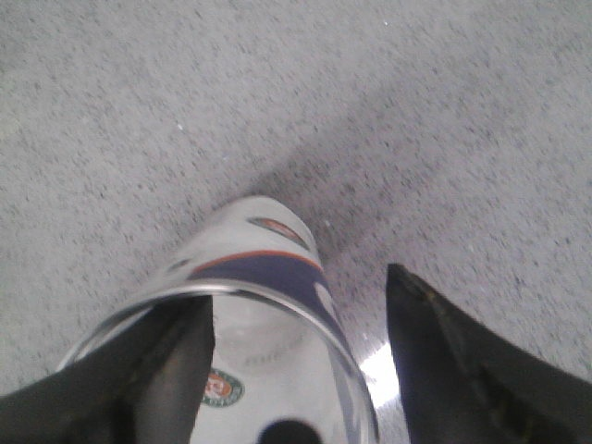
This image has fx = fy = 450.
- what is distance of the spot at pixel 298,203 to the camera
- 12.7 in or so.
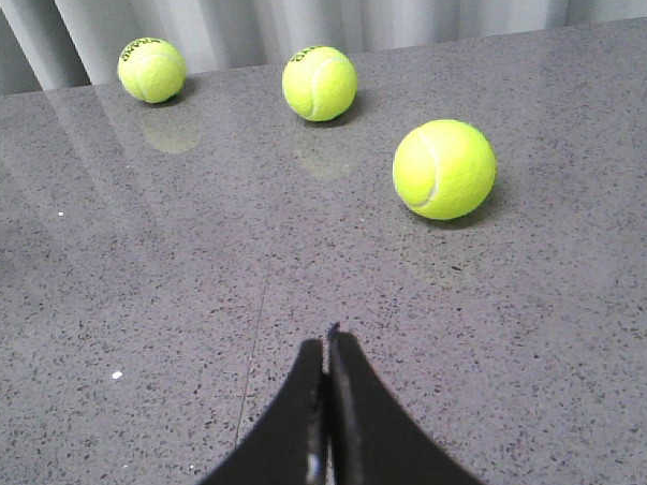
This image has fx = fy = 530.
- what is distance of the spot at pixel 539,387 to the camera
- 10.5 in or so.
